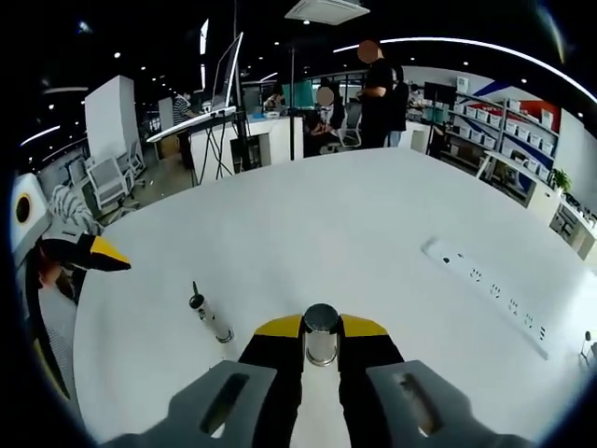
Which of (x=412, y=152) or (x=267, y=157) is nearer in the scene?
(x=412, y=152)

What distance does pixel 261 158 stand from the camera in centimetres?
210.4

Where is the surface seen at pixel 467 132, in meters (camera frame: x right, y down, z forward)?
(3.865, -2.387, 3.258)

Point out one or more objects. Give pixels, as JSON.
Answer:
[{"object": "held silver metal pin", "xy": [321, 339]}]

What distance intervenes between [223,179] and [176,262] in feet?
0.971

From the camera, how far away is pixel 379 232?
29.0 centimetres

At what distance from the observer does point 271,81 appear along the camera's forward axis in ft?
11.224

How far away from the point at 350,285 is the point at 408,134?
11.693ft

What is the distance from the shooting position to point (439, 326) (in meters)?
0.159

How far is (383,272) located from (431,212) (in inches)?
8.15

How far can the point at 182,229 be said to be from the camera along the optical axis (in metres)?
0.297

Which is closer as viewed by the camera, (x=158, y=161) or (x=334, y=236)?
(x=334, y=236)

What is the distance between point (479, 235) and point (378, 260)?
246 millimetres

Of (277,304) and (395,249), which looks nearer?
(277,304)

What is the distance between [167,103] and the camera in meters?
2.768

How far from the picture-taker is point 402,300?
0.632 ft

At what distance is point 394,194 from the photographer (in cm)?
39.5

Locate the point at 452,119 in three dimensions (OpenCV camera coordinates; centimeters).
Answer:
(366.4, -281.4, 352.2)
